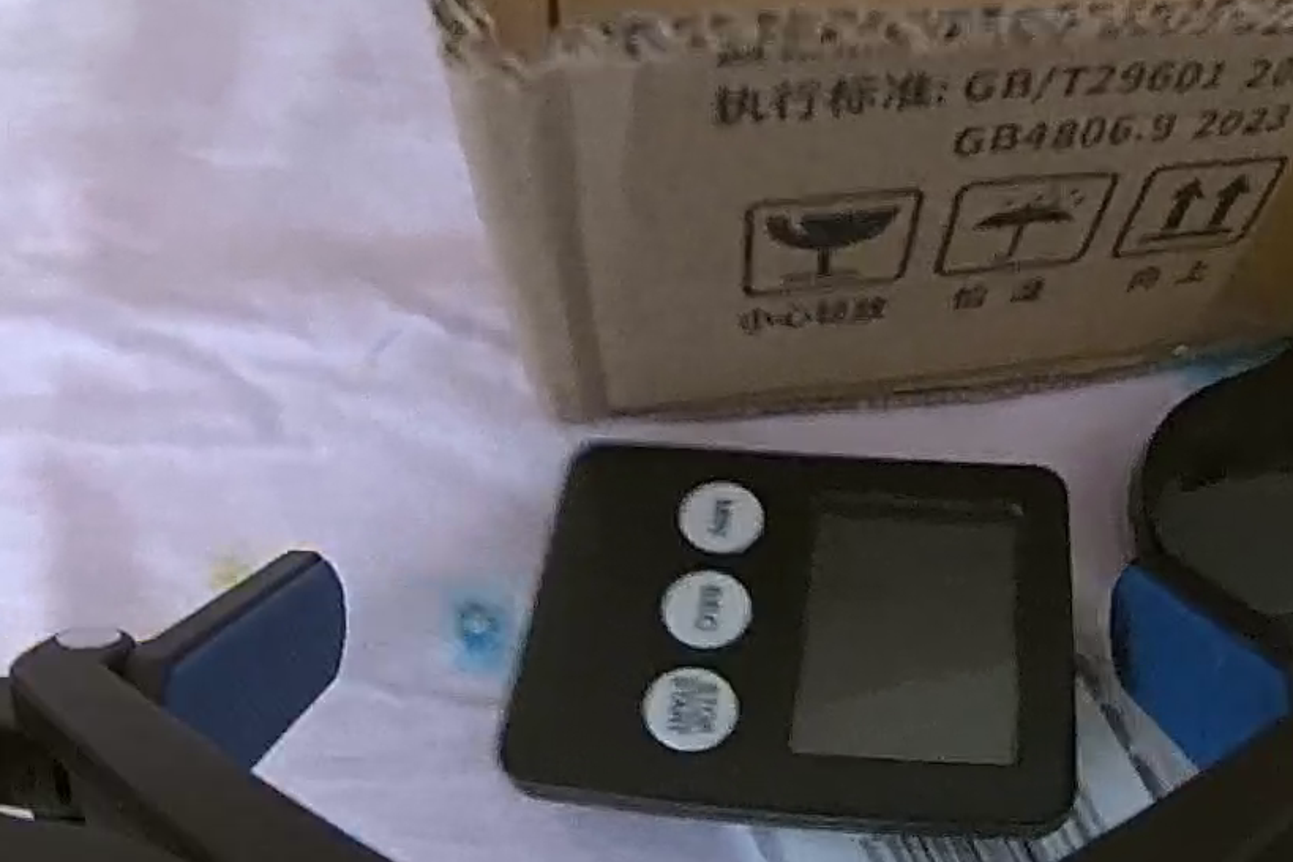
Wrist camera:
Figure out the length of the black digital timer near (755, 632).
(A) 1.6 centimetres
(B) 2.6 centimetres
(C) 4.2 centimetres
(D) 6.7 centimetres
D
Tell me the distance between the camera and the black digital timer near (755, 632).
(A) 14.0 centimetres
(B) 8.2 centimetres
A
